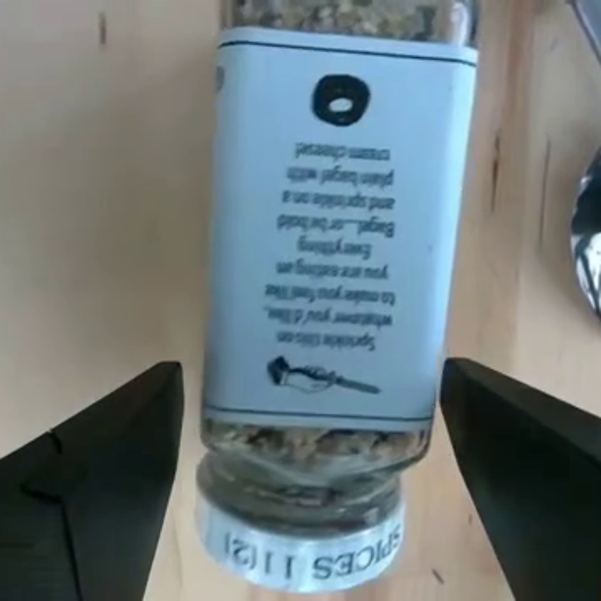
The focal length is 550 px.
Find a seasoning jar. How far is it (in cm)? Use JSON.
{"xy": [348, 72], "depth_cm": 8.2}
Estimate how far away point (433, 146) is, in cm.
8.6
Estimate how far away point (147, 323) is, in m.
0.133
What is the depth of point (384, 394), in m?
0.092
